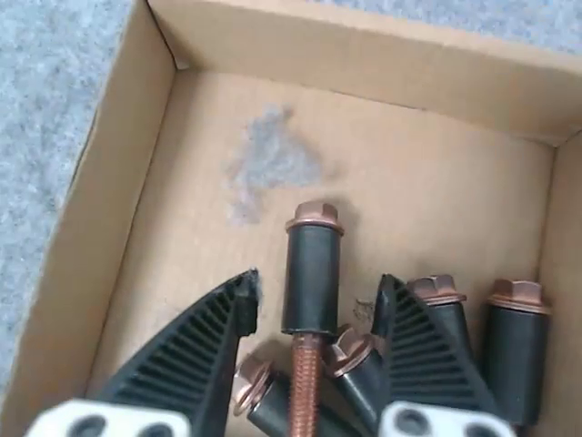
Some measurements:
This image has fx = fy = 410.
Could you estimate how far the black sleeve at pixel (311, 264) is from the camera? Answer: 5.1 inches
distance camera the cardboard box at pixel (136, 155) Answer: 5.9 inches
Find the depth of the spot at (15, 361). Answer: 4.4 inches
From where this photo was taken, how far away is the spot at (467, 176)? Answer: 6.0 inches
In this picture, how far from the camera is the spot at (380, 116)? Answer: 6.3 inches
